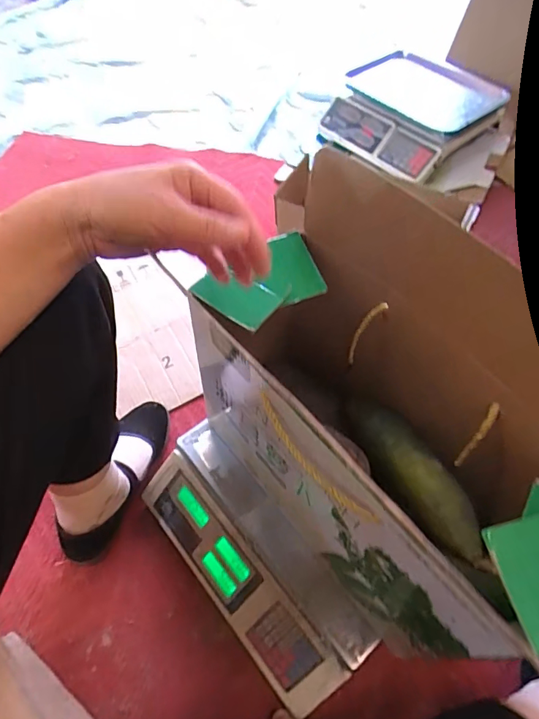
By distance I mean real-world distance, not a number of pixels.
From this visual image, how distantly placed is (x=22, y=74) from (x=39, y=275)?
1.656m

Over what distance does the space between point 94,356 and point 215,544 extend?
1.017 feet

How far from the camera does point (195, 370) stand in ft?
2.518

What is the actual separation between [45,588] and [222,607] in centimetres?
24.1

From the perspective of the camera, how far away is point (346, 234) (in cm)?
40.6

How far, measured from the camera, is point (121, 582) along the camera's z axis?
0.614m

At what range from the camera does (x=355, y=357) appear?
0.502 meters

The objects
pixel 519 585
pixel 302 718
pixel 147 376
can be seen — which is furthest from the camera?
pixel 147 376

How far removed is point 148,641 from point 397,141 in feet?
3.639

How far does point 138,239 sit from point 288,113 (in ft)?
3.964

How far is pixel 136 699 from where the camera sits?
1.770 ft

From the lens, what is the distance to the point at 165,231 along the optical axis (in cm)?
30.2

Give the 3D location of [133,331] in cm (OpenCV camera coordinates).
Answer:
(-26.3, -5.5, 88.1)

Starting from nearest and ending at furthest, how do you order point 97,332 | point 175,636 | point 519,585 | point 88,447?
point 519,585
point 97,332
point 88,447
point 175,636

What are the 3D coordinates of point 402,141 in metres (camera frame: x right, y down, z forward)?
(0.314, -0.515, 1.069)

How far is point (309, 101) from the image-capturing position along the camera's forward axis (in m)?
1.314

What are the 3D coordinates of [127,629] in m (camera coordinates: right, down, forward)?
(-0.182, 0.345, 0.580)

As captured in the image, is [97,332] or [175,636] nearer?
[97,332]

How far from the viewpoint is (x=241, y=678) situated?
0.544 metres

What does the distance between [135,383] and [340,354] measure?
1.353 ft

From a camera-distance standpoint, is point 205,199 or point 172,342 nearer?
point 205,199

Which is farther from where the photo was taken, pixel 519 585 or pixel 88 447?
pixel 88 447

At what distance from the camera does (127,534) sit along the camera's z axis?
25.50 inches
